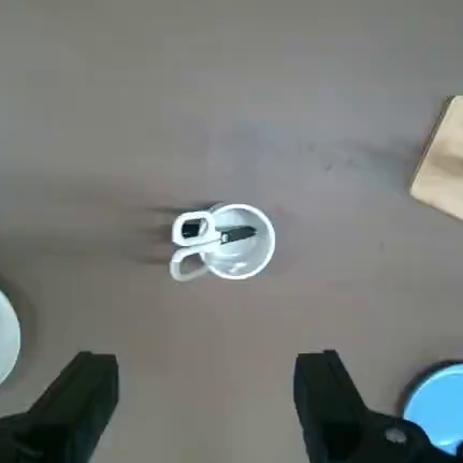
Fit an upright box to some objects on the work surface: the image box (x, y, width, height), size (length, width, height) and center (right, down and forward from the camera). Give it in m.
- white mug: [170, 204, 105, 77], [0.132, 0.095, 0.094], [-0.013, 0.010, 0.552] m

